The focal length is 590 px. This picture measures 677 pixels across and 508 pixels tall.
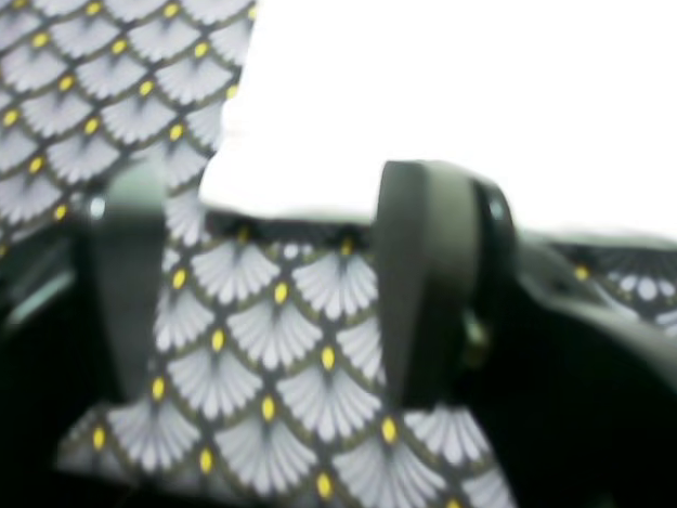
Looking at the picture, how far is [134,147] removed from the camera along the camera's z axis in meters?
0.233

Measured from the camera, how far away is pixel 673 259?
0.201 metres

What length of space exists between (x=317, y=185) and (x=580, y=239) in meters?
0.090

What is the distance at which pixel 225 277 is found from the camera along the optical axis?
21.2 centimetres

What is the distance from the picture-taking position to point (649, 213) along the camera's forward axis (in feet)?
0.657

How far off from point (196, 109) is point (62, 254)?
168mm

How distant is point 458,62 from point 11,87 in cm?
19.3

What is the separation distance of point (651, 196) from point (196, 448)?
6.73 inches

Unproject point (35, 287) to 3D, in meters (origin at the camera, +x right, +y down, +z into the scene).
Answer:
(-0.041, 0.005, 0.075)

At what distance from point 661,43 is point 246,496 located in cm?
21.4

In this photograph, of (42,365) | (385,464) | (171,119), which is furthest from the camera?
(171,119)

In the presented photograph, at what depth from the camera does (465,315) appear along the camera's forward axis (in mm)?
84

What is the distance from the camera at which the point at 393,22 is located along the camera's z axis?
0.236 metres

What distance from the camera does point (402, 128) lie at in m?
0.221

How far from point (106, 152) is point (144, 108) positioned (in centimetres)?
2.4

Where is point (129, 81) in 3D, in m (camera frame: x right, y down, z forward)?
(-0.091, -0.074, 0.244)

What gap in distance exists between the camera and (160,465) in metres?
0.194

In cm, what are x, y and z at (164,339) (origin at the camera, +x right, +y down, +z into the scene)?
(-6.3, 3.1, 20.8)

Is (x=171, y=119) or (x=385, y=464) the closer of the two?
(x=385, y=464)

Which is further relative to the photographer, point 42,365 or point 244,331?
point 244,331

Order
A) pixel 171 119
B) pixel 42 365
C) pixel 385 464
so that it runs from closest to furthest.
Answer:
pixel 42 365 → pixel 385 464 → pixel 171 119

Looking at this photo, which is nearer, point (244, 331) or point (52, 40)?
point (244, 331)

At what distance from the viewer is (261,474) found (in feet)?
0.624
